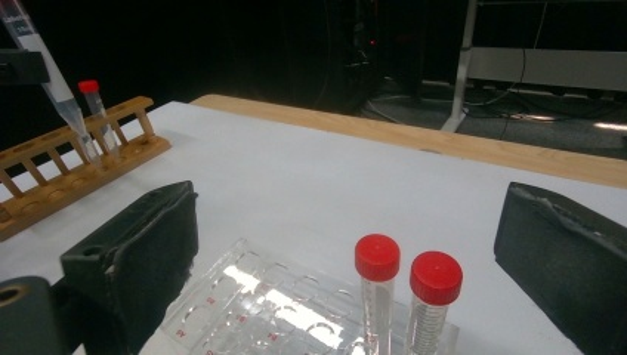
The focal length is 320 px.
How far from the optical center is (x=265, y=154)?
473 mm

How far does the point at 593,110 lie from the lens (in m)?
1.629

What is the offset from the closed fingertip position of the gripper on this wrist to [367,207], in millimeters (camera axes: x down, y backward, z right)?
(28, -243, 51)

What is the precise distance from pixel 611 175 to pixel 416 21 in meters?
1.386

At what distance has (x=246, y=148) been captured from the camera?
493mm

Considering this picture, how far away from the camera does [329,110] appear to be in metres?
1.758

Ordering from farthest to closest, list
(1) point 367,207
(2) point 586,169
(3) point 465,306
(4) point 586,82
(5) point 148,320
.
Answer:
1. (4) point 586,82
2. (2) point 586,169
3. (1) point 367,207
4. (3) point 465,306
5. (5) point 148,320

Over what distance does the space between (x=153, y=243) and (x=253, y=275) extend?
152 mm

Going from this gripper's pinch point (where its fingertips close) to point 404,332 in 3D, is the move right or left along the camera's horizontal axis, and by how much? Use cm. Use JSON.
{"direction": "right", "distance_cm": 4.0}

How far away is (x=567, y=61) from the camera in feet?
4.547

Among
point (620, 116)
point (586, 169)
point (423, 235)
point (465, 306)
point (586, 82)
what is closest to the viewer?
point (465, 306)

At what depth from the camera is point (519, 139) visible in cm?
150.8

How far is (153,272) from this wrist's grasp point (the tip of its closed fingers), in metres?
0.063

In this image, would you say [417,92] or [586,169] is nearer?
[586,169]

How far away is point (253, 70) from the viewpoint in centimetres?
176.9

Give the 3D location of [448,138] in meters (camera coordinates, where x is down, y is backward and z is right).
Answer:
(-0.059, -0.488, 0.207)

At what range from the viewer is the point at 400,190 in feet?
1.225

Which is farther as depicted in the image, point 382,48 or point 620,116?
point 382,48

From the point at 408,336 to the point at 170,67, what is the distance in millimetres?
1538

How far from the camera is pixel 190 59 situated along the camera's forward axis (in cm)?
149.1

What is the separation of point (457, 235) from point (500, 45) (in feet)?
5.575

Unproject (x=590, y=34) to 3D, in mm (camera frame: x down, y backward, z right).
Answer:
(-652, -1467, 1275)

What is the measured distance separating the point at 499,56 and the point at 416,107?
1.693ft

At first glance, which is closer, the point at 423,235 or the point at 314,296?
the point at 314,296

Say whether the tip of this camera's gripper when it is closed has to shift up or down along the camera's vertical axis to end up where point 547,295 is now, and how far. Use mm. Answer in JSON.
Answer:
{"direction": "down", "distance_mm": 20}

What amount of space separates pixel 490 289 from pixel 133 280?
0.276 metres

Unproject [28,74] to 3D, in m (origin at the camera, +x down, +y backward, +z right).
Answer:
(-0.076, -0.239, -0.212)
